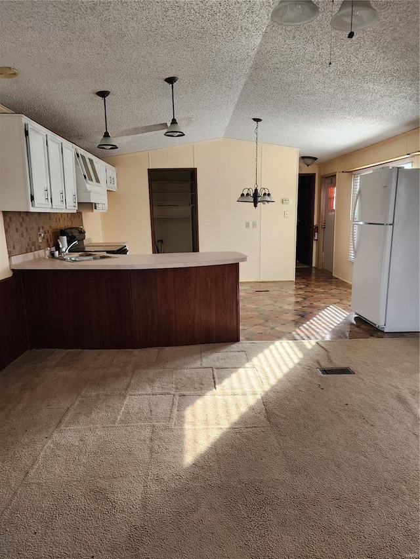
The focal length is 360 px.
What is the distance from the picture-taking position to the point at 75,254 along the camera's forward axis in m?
4.25

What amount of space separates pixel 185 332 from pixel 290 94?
281cm

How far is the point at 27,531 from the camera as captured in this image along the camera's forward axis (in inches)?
62.0

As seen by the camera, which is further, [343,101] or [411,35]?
[343,101]

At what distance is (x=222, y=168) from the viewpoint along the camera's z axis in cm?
648

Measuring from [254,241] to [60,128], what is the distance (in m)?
3.77

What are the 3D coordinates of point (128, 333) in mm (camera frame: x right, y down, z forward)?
(-818, 545, 3623)

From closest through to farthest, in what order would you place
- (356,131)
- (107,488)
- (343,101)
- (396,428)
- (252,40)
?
(107,488), (396,428), (252,40), (343,101), (356,131)

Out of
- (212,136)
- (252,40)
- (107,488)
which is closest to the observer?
(107,488)

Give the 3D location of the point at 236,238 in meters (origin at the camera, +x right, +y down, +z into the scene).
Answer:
(0.49, -0.76, 6.70)

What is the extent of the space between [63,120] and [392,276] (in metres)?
3.95

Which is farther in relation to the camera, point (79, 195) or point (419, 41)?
point (79, 195)

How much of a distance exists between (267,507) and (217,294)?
87.0 inches

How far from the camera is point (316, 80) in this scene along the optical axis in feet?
11.4

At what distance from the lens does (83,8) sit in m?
2.00

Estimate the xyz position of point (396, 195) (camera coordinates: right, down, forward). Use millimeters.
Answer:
(1970, -886, 3818)

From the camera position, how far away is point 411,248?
393 cm

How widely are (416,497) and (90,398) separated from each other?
6.92 ft

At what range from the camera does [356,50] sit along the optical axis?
9.23 feet

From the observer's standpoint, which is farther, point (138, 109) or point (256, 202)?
point (256, 202)

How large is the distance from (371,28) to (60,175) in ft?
9.82

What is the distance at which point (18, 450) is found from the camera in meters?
2.11

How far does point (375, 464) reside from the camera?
6.42ft
